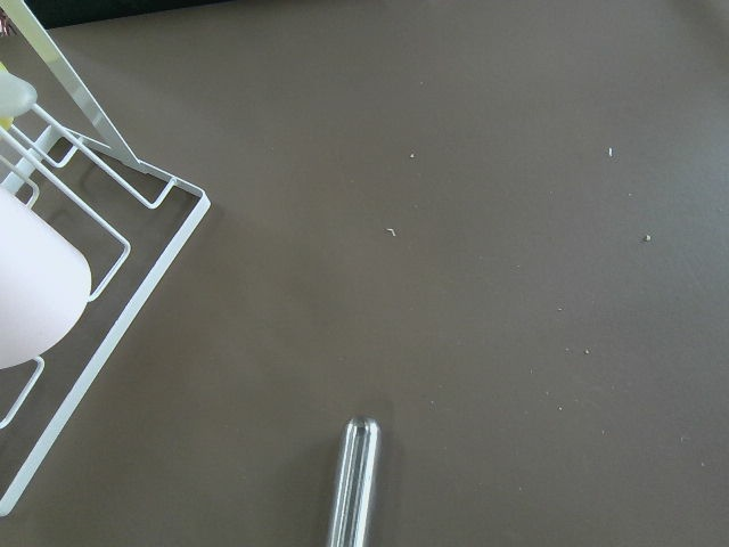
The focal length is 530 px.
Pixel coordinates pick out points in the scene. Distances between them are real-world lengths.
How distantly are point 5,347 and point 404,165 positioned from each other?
10.50 inches

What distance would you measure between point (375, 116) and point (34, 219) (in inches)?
9.68

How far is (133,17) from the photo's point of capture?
432mm

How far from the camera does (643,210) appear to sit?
375mm

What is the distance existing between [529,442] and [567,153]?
211mm

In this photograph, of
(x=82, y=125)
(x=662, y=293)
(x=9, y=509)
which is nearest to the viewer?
(x=9, y=509)

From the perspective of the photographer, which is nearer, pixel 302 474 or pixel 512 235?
pixel 302 474

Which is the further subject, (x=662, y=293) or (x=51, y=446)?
(x=662, y=293)

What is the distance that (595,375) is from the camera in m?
0.334

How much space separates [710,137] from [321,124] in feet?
0.961

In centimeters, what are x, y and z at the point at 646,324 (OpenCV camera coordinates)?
(18.4, 3.1, 34.6)

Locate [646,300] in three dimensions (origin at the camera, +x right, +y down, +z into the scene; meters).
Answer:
(0.187, 0.016, 0.352)

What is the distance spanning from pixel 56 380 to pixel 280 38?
301 millimetres

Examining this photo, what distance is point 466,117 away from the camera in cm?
40.1

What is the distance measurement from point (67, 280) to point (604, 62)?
41.1 cm

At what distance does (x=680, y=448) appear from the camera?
0.319 meters

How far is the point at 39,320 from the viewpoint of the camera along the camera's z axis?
0.775ft

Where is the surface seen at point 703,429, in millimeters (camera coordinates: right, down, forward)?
(207, 93, 323)

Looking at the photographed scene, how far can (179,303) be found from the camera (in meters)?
0.347

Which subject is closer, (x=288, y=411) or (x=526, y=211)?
(x=288, y=411)

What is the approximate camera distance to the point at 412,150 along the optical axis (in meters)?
0.391

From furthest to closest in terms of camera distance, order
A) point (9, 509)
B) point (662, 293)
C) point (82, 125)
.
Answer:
point (82, 125), point (662, 293), point (9, 509)

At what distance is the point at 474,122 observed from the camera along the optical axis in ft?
1.312
